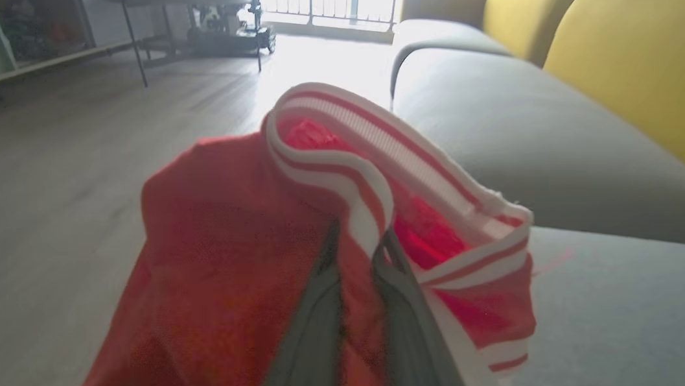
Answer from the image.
(1) I'd like the distance from the camera to the surface at (94, 250).
Solution: 2.5ft or so.
(2) Depth-wise, which is further back, the surface at (65, 64) or the surface at (684, 67)?
Solution: I'd go with the surface at (65, 64).
(3) does the surface at (321, 27) exceed 5ft in distance from the camera
True or false?
Solution: True
(4) How far apart are the surface at (321, 27) and the surface at (94, 250) in real space, point to point?
Solution: Estimated: 9.4ft.
(5) How distant is the surface at (536, 41) from the surface at (45, 134)?
Solution: roughly 6.6ft
(6) what depth is the surface at (45, 134) at
Solution: Roughly 3.9ft from the viewpoint.
(7) Along the viewing direction, how far away is the surface at (539, 43)?
Solution: Around 4.1ft.
